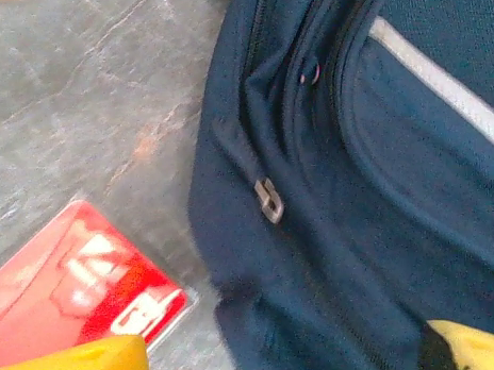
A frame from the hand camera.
I need to move sideways to line up with the red packet at pixel 79,286, and the move is 10.2cm to the left.
The lateral offset of the bag at pixel 407,166 from the gripper fingertips is 5.5cm to the right.
In gripper coordinates, the vertical delta from the gripper's pointing axis to the bag at pixel 407,166 is 0.1cm up.
The approach-axis offset between the TCP and the red packet at pixel 79,286 is 9.8cm.
As far as I can tell, the bag at pixel 407,166 is 18.4cm from the camera.
